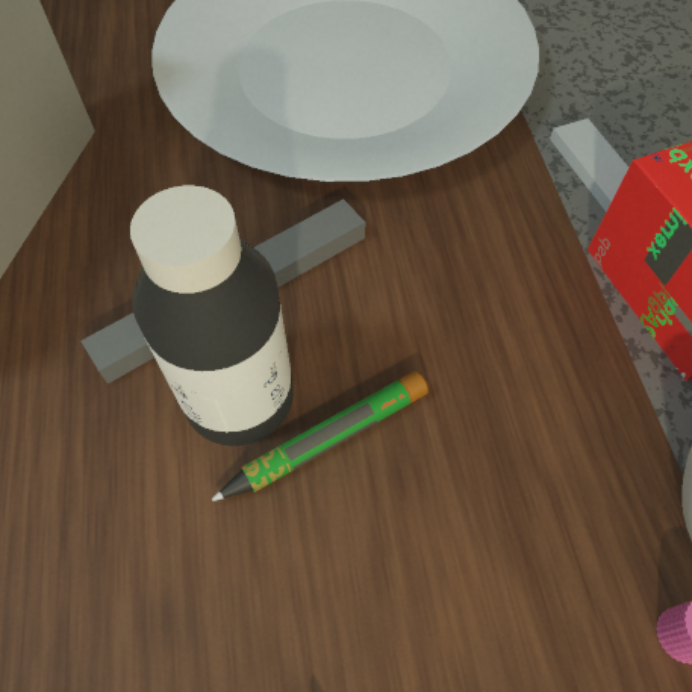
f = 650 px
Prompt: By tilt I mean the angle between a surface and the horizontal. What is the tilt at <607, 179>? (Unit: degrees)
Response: 0

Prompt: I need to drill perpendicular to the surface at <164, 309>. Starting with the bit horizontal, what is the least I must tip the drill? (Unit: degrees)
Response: 27

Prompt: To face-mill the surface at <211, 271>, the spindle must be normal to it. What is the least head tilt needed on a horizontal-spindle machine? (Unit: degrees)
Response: 0

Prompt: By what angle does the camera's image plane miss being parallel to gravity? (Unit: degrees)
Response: 59

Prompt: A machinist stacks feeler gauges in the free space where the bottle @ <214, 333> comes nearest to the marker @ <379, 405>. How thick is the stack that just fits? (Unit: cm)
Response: 1

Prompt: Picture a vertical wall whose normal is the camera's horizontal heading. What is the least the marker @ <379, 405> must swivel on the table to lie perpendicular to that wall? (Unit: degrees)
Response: 59

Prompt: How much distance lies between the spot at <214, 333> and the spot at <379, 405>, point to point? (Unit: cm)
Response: 9

